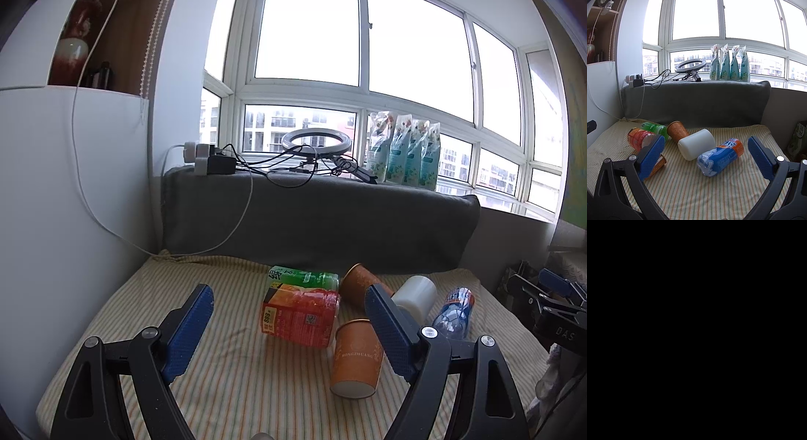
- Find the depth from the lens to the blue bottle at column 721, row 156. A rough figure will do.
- Approx. 22 centimetres
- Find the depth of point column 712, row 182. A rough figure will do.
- Approx. 21 centimetres
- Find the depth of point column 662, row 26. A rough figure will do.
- Approx. 94 centimetres
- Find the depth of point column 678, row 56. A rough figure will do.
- Approx. 116 centimetres
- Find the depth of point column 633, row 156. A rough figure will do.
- Approx. 7 centimetres
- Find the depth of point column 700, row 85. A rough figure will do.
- Approx. 45 centimetres
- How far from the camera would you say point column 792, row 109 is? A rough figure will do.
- Approx. 39 centimetres
